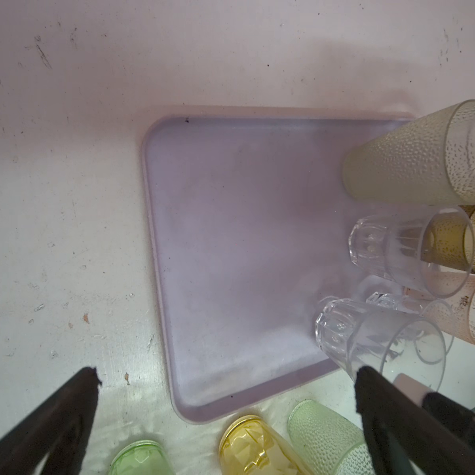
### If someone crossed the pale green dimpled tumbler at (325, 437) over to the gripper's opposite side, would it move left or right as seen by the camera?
left

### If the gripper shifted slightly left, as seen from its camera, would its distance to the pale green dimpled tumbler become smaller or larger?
larger

